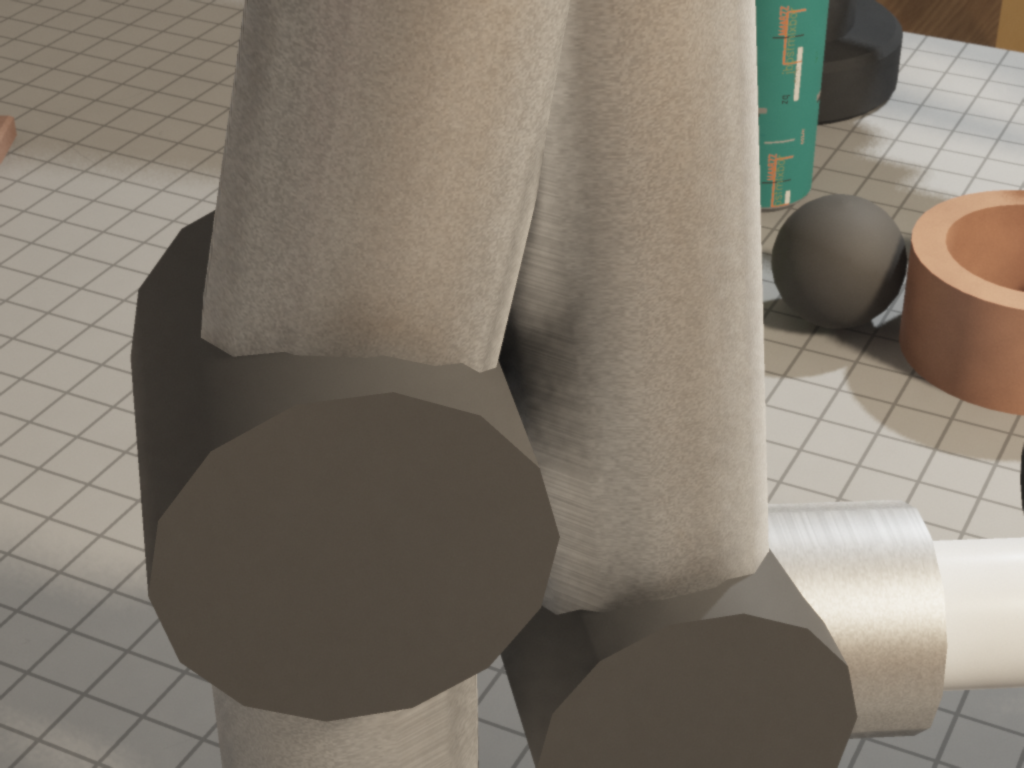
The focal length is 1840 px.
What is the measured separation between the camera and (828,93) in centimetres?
94.5

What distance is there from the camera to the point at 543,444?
0.41 meters

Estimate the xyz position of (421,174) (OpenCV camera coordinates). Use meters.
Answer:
(-0.016, -0.038, 0.335)

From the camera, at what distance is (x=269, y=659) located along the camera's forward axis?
1.223 feet

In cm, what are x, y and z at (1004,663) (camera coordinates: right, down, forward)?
(12.9, 7.3, 48.2)

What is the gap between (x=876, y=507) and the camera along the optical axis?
0.49m

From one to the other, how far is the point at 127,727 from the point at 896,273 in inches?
14.39

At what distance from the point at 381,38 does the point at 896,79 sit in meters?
0.70

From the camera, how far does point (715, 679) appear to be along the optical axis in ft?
1.45

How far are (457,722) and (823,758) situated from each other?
101 mm

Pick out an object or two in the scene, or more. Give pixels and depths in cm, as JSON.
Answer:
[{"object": "ball", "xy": [839, 261], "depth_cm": 75.3}]

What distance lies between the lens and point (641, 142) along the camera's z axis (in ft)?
1.17

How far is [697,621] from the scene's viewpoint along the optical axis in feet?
1.41

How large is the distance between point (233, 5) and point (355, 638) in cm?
78.8

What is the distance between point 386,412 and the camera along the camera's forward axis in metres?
0.35

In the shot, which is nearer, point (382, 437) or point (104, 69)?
point (382, 437)

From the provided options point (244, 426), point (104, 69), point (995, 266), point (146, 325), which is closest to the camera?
point (244, 426)

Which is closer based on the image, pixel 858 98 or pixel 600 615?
pixel 600 615
